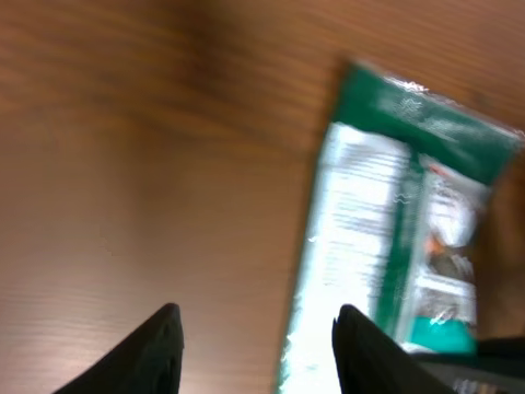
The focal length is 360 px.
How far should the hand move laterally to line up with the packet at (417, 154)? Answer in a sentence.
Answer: Lining my fingers up with the packet at (417, 154) takes a sideways move of 117 millimetres right.
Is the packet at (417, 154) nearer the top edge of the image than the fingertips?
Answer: Yes.
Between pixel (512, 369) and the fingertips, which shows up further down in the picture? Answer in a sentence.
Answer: Pixel (512, 369) is further down in the picture.
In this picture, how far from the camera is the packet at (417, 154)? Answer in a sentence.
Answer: The camera depth at the packet at (417, 154) is 256 millimetres.
